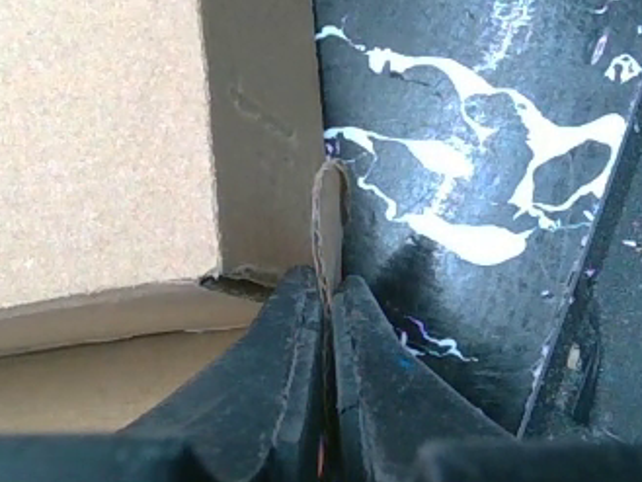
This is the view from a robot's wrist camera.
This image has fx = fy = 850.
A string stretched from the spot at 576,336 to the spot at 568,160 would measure 3.6 centimetres.
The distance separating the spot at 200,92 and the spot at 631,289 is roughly 9.9 centimetres.
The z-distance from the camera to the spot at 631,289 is 17.3 centimetres.
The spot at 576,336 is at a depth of 17.5 centimetres.
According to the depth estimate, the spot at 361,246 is 18.5 centimetres from the camera.
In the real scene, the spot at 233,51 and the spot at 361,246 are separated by 5.8 centimetres, point to point.
